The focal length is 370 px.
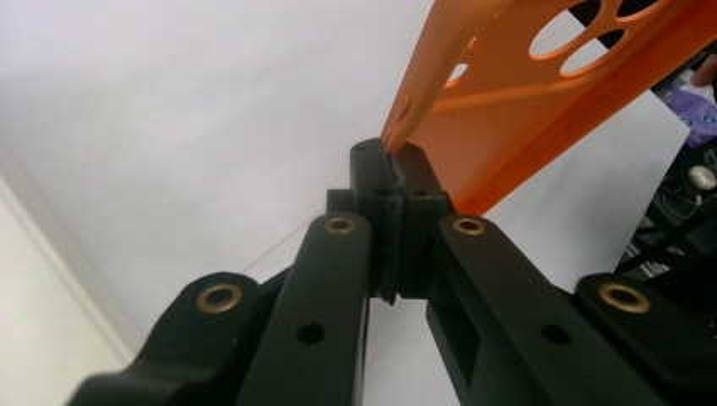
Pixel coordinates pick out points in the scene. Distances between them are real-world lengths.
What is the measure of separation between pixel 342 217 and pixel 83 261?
17.5 cm

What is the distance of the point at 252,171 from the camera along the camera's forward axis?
24.2 centimetres

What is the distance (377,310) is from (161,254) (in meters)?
0.133

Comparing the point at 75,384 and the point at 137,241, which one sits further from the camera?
the point at 137,241

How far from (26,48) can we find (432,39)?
263 mm

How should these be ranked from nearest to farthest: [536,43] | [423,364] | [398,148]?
[398,148]
[423,364]
[536,43]

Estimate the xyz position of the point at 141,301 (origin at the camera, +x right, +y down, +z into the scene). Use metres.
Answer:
(-0.114, 0.052, 0.192)

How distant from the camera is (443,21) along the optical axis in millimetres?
81

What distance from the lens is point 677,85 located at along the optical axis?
794 mm

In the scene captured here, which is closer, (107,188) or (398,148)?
(398,148)

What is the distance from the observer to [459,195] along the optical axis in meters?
0.186

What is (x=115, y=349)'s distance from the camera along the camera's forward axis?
0.180 metres

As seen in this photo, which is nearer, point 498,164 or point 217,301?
point 217,301

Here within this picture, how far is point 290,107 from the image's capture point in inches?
10.65

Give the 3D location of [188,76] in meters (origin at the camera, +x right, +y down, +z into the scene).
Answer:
(-0.116, -0.087, 0.252)

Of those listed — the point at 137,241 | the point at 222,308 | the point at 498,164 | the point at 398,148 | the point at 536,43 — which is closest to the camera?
the point at 222,308

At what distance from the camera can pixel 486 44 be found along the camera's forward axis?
9.9cm

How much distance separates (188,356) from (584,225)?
0.362 m

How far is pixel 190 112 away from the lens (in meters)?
0.242

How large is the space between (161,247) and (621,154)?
1.456 ft

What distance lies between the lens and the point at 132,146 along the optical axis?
0.221m

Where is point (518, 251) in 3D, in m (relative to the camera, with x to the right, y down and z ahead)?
(0.032, 0.010, 0.073)

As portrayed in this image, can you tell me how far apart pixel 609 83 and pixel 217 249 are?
205mm
